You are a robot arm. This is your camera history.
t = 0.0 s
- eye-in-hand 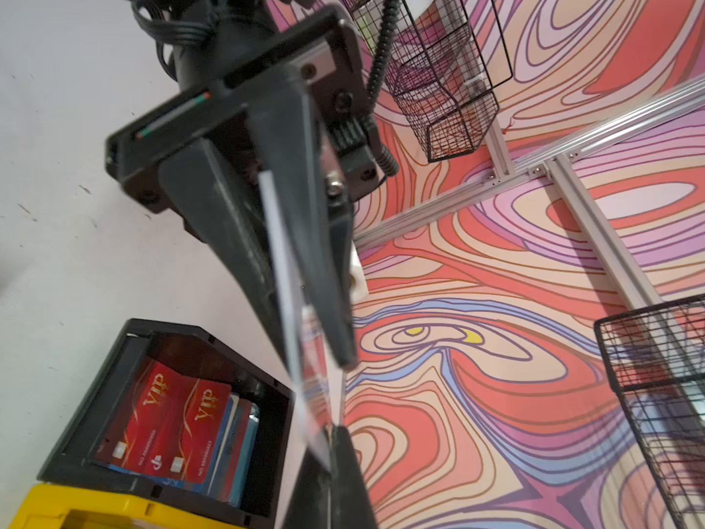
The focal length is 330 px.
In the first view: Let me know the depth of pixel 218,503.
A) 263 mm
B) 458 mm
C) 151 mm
A
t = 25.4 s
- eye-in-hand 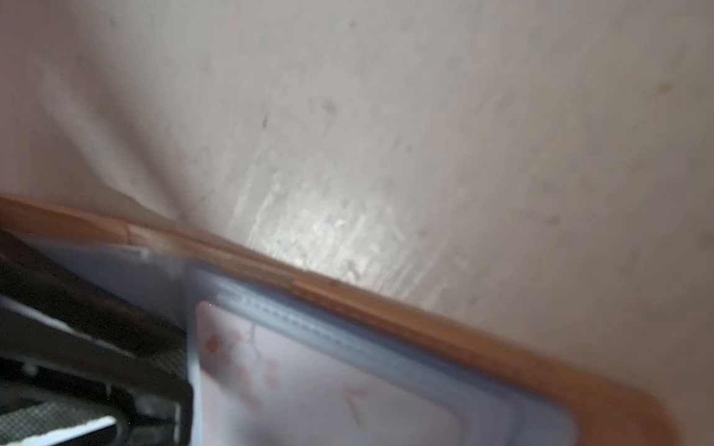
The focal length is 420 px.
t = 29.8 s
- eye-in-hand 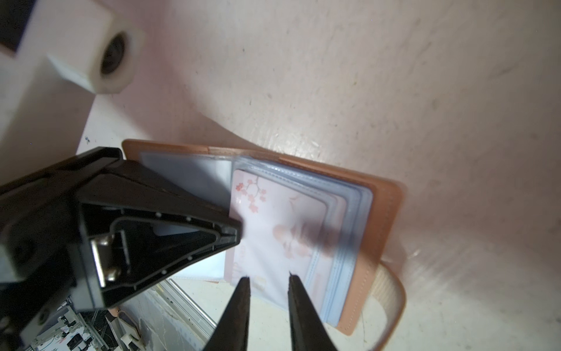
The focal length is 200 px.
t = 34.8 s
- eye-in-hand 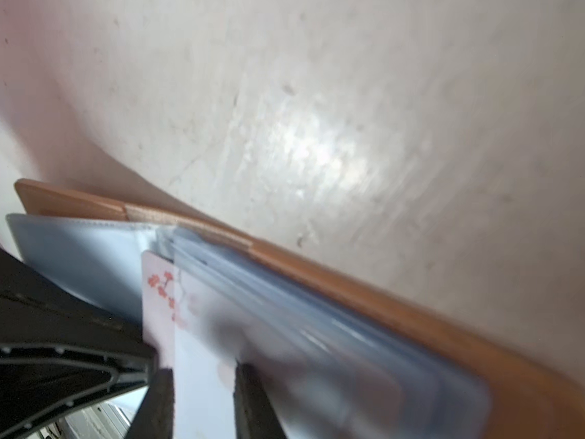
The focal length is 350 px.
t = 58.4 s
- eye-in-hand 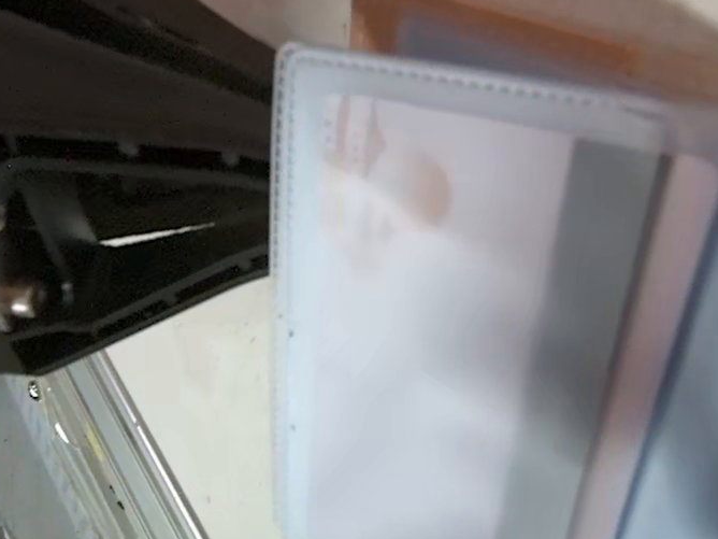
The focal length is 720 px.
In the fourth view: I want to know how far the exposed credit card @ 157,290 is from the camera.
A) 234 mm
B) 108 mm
B
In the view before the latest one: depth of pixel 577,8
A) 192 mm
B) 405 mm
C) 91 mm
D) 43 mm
D
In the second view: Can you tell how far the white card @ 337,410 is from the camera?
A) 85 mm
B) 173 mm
A
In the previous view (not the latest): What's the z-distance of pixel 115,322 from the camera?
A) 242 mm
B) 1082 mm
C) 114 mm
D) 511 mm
C
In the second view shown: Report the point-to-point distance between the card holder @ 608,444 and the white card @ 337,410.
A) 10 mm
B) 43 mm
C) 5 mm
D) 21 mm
B
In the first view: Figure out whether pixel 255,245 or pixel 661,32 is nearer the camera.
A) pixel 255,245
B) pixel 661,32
A
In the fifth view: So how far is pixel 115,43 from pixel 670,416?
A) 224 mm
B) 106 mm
B
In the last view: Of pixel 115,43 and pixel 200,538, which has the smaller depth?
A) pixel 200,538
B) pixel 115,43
B
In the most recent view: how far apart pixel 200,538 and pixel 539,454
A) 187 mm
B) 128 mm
A
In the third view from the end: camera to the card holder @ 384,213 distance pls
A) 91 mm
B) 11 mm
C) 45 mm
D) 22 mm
A
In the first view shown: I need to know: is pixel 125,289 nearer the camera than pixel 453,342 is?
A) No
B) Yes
B
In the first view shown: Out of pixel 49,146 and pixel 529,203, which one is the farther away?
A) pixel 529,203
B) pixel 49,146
A
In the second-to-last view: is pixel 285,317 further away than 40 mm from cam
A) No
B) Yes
B
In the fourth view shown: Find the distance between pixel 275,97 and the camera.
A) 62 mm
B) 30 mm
A
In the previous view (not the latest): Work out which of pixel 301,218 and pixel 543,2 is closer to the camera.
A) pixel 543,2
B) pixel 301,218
A
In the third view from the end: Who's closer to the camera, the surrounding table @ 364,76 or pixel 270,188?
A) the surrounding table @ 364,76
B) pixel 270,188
A
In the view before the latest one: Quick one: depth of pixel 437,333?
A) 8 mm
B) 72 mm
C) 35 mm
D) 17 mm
B
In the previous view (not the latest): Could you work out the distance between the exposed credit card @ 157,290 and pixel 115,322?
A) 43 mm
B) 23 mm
B
